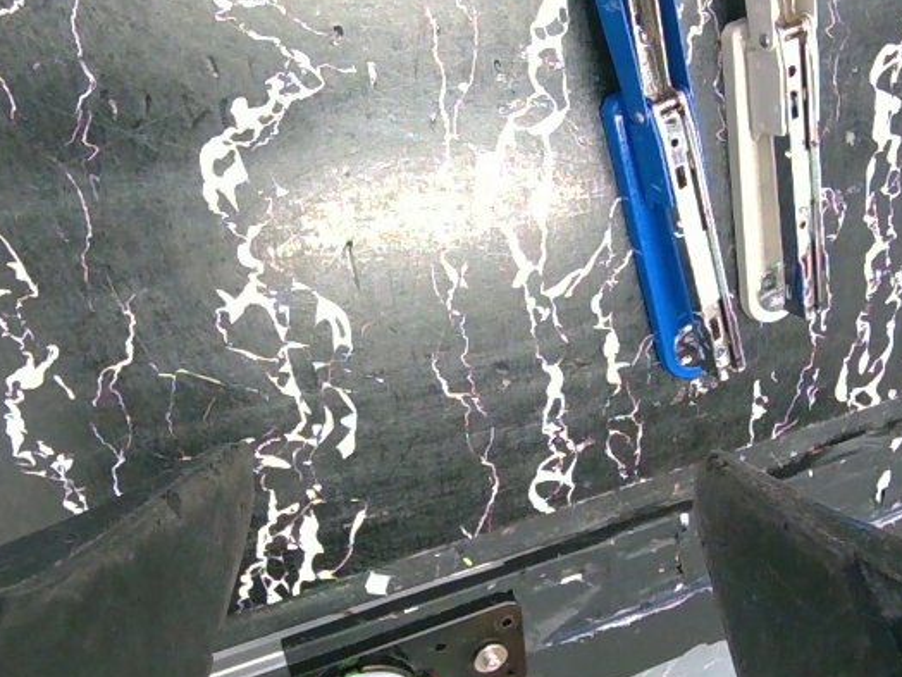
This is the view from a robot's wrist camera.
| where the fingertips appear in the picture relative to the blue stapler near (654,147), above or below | Below |
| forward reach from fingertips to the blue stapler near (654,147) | 18.8 centimeters |
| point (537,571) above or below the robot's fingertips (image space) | Below |
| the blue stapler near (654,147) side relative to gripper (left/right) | Right |
